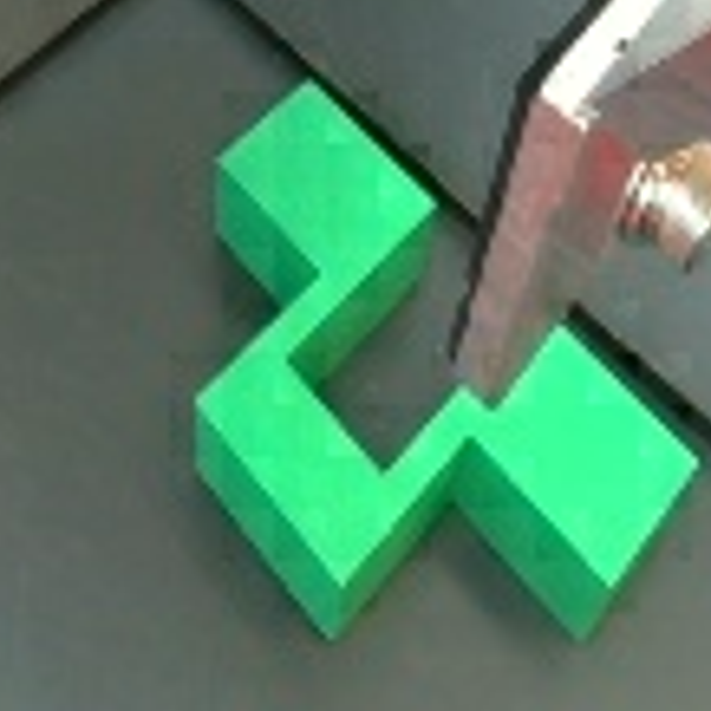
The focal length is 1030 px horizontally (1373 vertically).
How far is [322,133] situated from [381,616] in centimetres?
12.5

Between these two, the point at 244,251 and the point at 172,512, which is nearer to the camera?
the point at 172,512

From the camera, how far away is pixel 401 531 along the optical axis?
30.3 cm

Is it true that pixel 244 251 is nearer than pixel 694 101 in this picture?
No

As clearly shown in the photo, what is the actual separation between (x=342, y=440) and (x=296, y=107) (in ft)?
0.336

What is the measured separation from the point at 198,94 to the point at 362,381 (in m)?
0.116

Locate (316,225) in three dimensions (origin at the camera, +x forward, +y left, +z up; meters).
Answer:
(0.339, 0.014, 0.032)

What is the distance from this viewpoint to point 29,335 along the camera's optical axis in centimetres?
34.0

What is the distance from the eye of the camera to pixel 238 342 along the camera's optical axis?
0.350 meters

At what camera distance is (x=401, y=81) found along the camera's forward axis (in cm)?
39.0

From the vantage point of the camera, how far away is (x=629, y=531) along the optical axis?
30.3 centimetres

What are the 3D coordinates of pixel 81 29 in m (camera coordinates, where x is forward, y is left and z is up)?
(0.407, 0.113, 0.101)

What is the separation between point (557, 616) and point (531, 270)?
20.8 cm

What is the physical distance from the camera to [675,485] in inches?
12.28

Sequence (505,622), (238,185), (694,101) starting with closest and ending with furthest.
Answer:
(694,101)
(505,622)
(238,185)

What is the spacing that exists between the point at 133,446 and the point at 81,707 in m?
0.067

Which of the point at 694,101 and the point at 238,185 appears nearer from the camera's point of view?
the point at 694,101

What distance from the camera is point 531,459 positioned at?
1.013 feet

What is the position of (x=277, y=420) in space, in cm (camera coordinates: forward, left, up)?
(30.3, 2.4, -1.4)

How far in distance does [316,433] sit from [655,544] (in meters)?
0.112

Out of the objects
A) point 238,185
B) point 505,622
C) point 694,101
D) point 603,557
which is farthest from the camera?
point 238,185

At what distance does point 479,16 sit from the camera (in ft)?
1.235

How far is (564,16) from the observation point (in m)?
0.365
